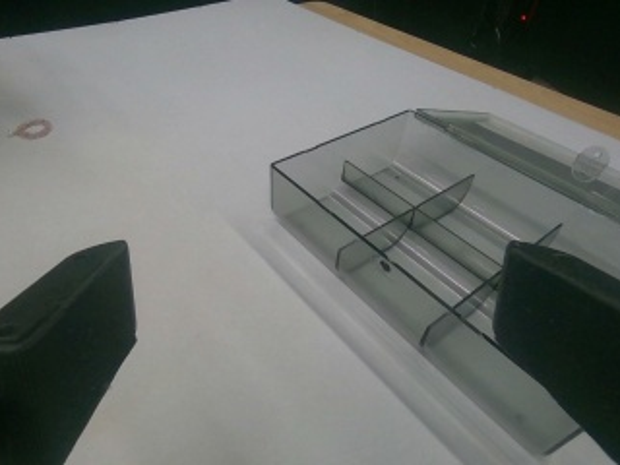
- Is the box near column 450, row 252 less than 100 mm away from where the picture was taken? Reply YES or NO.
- NO
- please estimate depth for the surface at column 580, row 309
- Its depth is about 7.7 cm.
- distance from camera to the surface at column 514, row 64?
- 201.2 cm from the camera.
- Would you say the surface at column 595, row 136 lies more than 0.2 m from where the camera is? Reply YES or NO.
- YES
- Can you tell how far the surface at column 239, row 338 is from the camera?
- 20.8 cm.
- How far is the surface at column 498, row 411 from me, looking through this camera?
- The camera is 18.4 cm from the surface at column 498, row 411.
